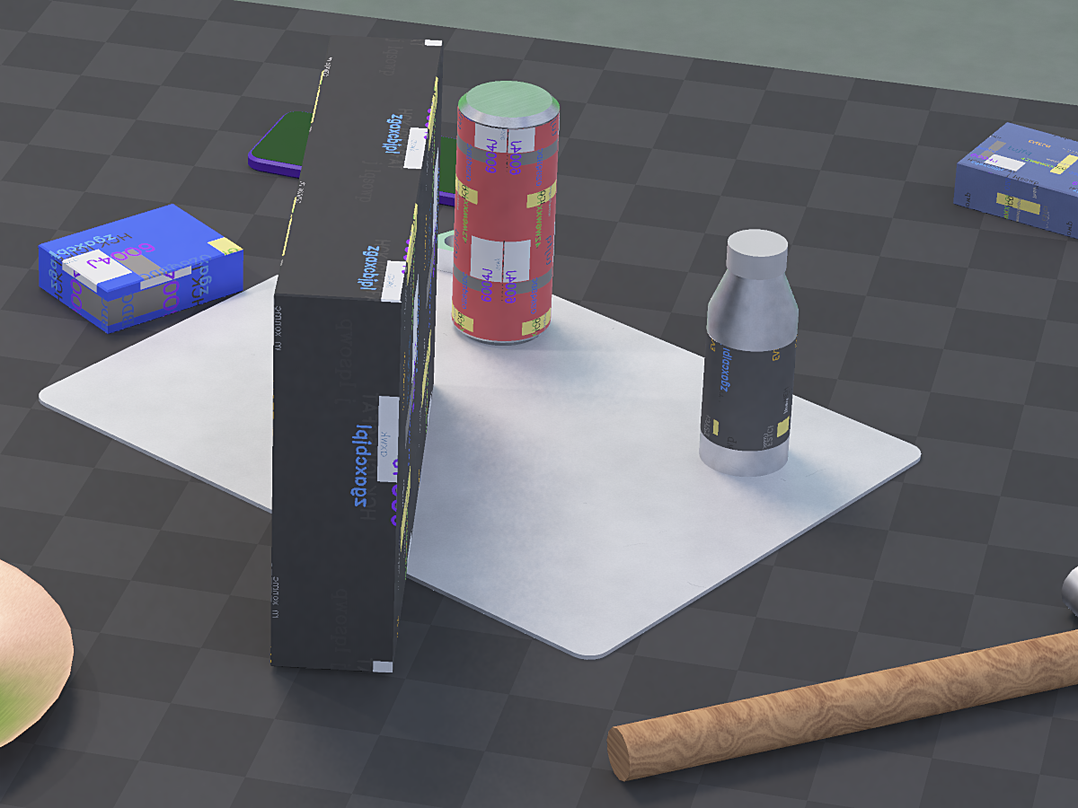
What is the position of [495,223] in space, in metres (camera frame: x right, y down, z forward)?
(-0.023, -0.094, 2.319)

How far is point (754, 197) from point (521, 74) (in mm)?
206

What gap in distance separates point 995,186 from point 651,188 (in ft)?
0.642

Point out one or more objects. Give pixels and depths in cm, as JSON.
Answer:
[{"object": "bottle", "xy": [749, 359], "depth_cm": 221.3}]

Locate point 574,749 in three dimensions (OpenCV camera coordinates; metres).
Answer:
(0.016, 0.158, 2.025)

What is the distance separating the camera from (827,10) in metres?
4.478

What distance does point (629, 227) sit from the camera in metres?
2.492

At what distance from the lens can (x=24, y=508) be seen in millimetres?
2196

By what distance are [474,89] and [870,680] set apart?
17.62 inches

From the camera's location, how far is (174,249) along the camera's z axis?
7.841ft

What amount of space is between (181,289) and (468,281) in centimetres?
15.8

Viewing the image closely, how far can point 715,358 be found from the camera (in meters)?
2.223

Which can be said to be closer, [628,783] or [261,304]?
[628,783]

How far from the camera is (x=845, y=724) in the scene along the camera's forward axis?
203.0 centimetres

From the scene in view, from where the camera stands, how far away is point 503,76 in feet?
8.734

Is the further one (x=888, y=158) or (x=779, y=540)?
(x=888, y=158)

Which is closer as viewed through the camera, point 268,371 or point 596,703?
point 596,703

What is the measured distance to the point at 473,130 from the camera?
2300 millimetres
